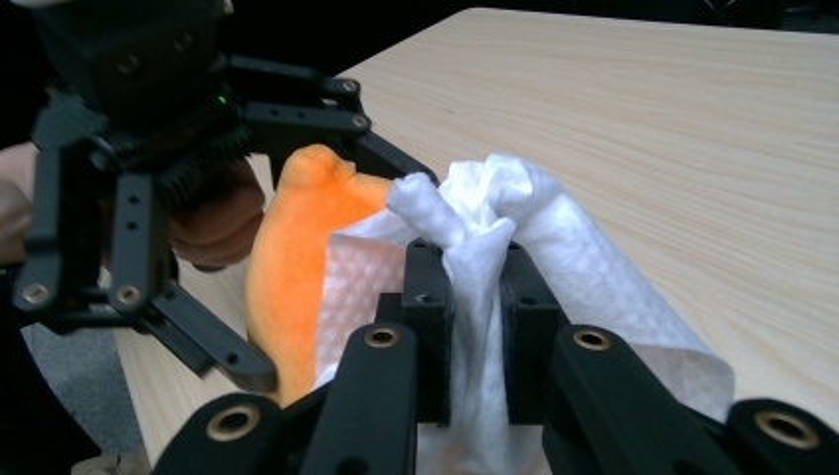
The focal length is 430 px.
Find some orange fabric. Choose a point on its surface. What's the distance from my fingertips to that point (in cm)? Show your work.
Where the fingertips would meet: pixel (452, 262), depth ≈ 11.2 cm
Orange fabric: pixel (327, 196), depth ≈ 13.3 cm
Ahead = object depth − fingertip depth = 13.3 − 11.2 = 2.1 cm
Right of the fingertips ≈ -3.7 cm
Down from the fingertips ≈ -1.9 cm
Straight-line distance = √(ahead² + right² + down²) = √(2.1² + (-3.7)² + (-1.9)²) = 4.7 cm
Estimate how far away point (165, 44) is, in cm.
14.5
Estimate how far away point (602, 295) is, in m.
0.10
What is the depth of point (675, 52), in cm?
41.8
